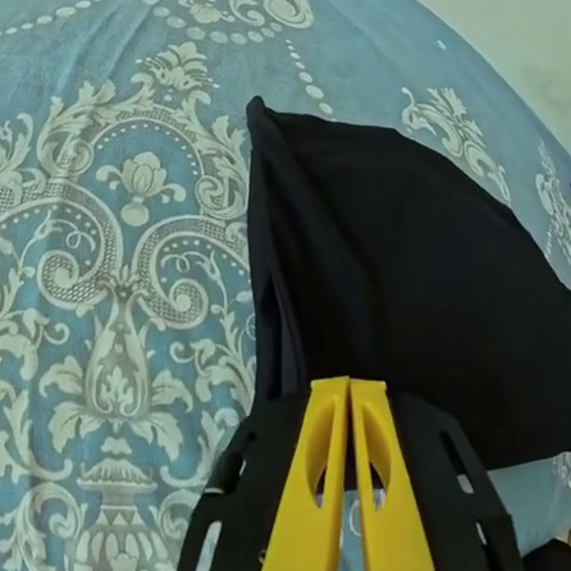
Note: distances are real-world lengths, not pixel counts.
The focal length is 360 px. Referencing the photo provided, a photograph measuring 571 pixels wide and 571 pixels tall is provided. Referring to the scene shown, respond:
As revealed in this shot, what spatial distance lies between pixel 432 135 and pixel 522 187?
14.71 inches

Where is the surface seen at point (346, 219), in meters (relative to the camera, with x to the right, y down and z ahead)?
(0.074, -0.085, 0.460)

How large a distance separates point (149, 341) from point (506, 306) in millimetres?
594

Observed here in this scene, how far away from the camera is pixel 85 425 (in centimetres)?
26.3

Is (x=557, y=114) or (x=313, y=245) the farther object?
(x=557, y=114)

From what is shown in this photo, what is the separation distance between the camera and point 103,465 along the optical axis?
0.255m

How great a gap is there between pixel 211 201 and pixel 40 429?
272mm

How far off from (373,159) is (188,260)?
318mm

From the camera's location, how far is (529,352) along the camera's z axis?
0.587 meters

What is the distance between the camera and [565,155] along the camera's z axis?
3.927 ft

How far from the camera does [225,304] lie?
0.361m

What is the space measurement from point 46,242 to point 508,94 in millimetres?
1303

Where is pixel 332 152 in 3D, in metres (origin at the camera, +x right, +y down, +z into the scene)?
(0.057, -0.182, 0.487)

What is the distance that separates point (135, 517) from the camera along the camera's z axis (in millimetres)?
247

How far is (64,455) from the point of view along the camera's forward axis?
0.246 meters

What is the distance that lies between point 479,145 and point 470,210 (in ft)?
0.820

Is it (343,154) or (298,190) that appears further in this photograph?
(343,154)

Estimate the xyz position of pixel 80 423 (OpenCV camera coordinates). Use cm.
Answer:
(-17.4, 10.0, 26.2)

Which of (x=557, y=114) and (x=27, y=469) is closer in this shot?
(x=27, y=469)

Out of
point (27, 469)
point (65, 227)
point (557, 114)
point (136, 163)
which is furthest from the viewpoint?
point (557, 114)

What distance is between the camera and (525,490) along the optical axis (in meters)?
0.477

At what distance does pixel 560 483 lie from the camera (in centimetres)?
54.0

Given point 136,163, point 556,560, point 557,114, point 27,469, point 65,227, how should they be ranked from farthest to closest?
point 557,114, point 556,560, point 136,163, point 65,227, point 27,469
